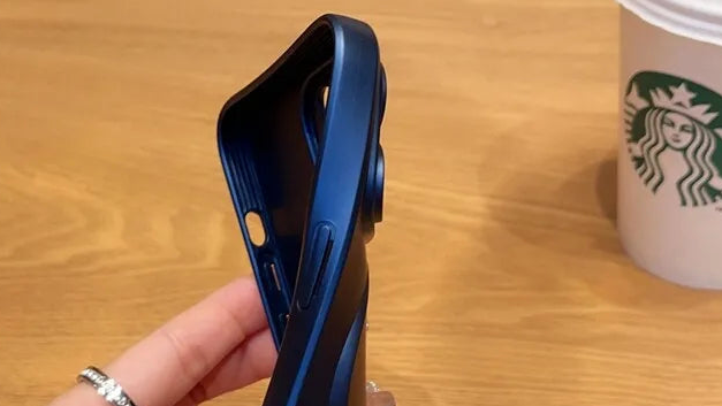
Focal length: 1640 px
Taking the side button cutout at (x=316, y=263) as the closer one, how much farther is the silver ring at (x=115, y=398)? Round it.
4 inches
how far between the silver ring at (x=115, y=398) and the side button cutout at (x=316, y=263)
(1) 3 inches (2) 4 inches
(2)
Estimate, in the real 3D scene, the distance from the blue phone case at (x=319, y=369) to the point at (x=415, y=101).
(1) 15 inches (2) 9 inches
(2)
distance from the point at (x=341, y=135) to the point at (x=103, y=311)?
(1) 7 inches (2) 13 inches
(1)
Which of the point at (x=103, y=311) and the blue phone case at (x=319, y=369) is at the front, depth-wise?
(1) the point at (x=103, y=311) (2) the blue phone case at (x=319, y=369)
(2)
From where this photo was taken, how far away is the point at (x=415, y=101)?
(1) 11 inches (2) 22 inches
(2)
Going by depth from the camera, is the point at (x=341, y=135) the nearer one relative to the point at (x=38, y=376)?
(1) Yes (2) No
(1)
